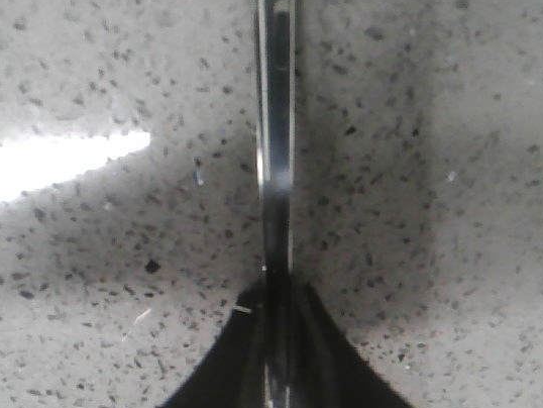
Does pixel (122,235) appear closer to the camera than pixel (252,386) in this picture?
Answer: No
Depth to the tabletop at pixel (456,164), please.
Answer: The tabletop at pixel (456,164) appears at a camera distance of 119 mm.
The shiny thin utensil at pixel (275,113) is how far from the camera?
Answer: The photo places the shiny thin utensil at pixel (275,113) at a depth of 107 mm.
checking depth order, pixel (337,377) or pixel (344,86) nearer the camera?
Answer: Of pixel (344,86) and pixel (337,377), the one nearer the lens is pixel (337,377).
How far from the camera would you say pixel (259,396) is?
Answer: The depth of pixel (259,396) is 91 mm.
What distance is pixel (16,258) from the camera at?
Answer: The distance between the lens and pixel (16,258) is 114 mm.
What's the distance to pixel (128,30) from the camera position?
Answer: Measured from the camera, pixel (128,30) is 100 mm away.
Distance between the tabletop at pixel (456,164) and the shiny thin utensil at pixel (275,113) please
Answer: The direct distance between the tabletop at pixel (456,164) and the shiny thin utensil at pixel (275,113) works out to 46 mm.
